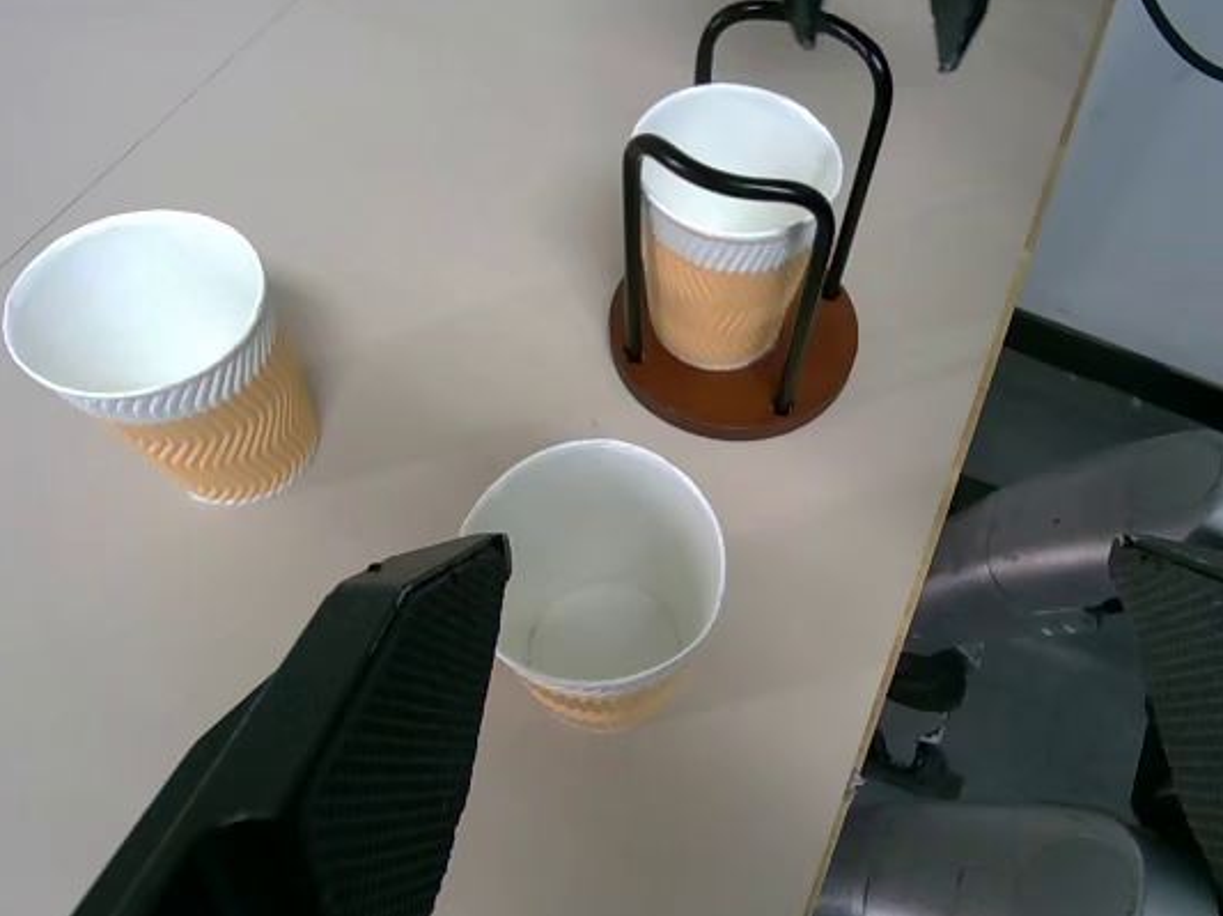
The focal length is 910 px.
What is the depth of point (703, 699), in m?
0.32
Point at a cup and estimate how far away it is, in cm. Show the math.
Pixel: (138, 317)
Opposite edges: (118, 430), (252, 249)
Size in pixels = √((252 - 118)² + (430 - 249)²) = 225 px
Real size ≈ 6.8 cm
Distance from the camera = focal length × real size / size in pixels = 910 × 6.8 / 225 = 27.5 cm
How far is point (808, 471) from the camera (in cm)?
36.1
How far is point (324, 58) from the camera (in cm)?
45.3
